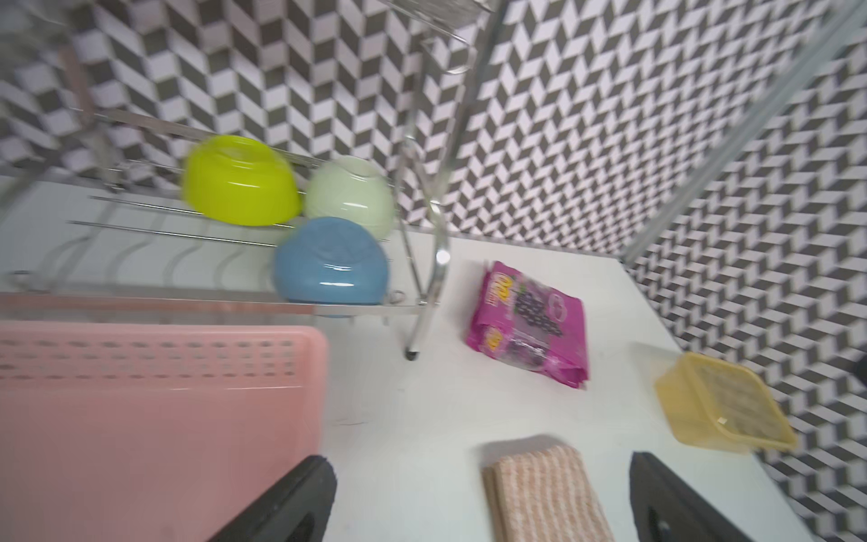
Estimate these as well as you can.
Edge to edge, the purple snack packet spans 164 millimeters.
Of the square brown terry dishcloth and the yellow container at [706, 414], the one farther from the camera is the yellow container.
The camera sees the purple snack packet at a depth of 405 millimeters.
